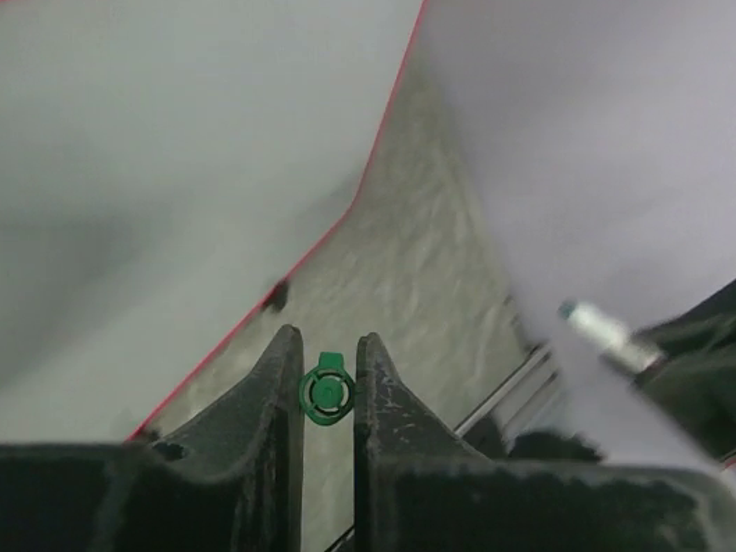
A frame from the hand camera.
The distance between the lens and the spot at pixel (x=614, y=401) is 81.3 cm.
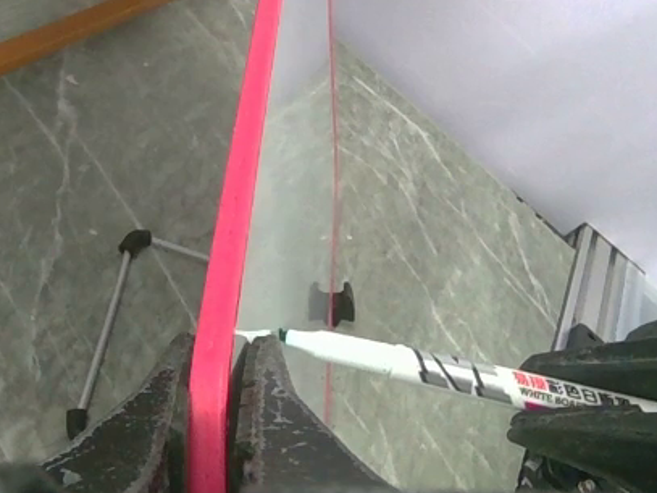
The distance between the lens and the spot at pixel (x=473, y=159) is 79.0 cm.
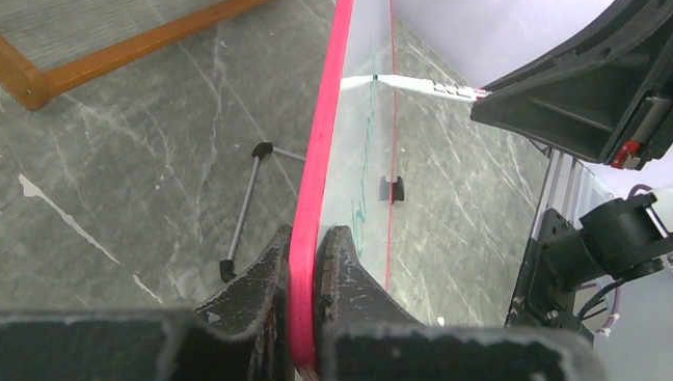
The distance between the lens and the spot at pixel (x=294, y=281) is 10.0 cm.
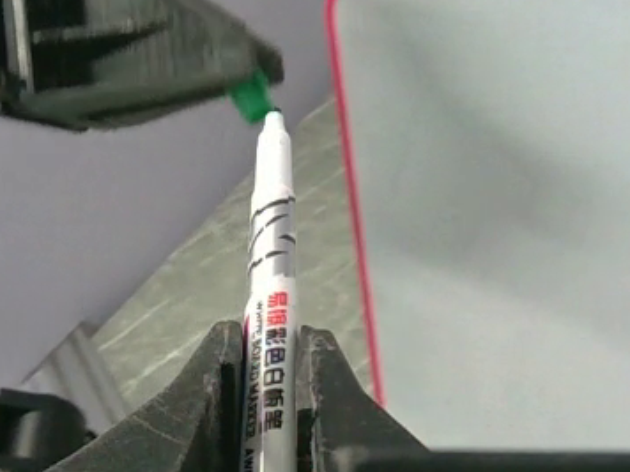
The distance between the lens and the spot at pixel (x=507, y=363) is 36.4 cm.
